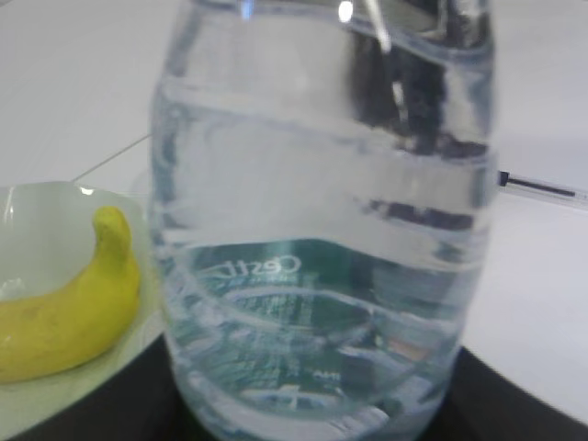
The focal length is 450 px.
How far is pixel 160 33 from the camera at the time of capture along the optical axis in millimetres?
660

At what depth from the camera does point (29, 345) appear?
0.221 metres

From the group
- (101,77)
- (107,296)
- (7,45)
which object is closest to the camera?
(107,296)

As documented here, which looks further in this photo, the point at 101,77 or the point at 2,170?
the point at 101,77

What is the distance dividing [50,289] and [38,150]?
199mm

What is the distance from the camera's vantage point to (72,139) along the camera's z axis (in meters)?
0.441

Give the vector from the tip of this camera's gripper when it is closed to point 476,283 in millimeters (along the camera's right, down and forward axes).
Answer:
(109, 15, 156)

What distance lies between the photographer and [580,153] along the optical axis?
0.374 meters

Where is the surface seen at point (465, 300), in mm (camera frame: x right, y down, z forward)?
(101, 56, 268)

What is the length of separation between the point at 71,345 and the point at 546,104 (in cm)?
44.5

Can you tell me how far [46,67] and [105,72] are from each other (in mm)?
86

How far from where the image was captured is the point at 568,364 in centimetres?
23.3

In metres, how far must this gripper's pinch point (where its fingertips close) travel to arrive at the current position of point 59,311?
0.154

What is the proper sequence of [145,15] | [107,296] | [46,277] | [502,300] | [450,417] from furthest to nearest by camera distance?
[145,15], [46,277], [502,300], [107,296], [450,417]

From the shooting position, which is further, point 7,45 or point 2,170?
point 7,45

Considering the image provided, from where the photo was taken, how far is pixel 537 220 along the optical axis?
1.039ft

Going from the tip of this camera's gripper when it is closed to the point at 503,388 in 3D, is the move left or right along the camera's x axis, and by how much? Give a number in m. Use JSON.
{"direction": "right", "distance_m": 0.033}

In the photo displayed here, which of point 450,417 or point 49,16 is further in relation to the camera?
point 49,16

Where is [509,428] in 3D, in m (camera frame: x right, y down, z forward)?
(0.030, 0.031, 0.063)

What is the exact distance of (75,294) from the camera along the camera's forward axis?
0.710 feet

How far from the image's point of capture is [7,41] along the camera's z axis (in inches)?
26.19

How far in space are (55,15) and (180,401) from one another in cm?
84.3

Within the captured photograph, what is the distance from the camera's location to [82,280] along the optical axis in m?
0.215

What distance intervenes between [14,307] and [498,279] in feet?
0.890

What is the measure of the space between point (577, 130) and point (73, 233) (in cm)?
41.2

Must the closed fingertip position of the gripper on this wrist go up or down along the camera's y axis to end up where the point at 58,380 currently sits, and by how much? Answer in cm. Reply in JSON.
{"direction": "down", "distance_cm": 6.1}

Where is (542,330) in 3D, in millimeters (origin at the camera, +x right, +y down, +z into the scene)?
(136, 68, 250)
